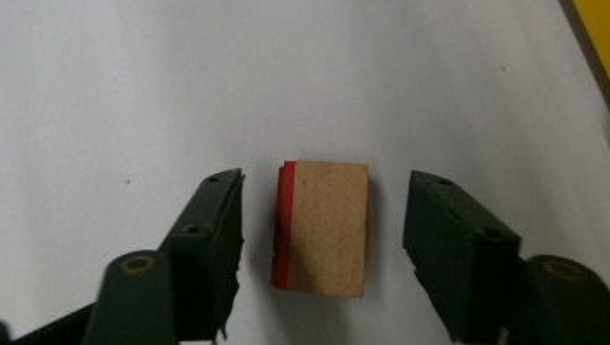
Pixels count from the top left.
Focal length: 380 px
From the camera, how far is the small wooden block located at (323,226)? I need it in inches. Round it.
4 inches.

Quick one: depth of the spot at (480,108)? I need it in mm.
122 millimetres.

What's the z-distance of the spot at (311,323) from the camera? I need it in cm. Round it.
11 centimetres.

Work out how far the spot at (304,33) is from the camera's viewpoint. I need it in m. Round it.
0.13 metres.

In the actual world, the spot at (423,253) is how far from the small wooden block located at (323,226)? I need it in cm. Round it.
3 centimetres.

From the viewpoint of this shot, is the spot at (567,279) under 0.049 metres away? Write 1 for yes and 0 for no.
0

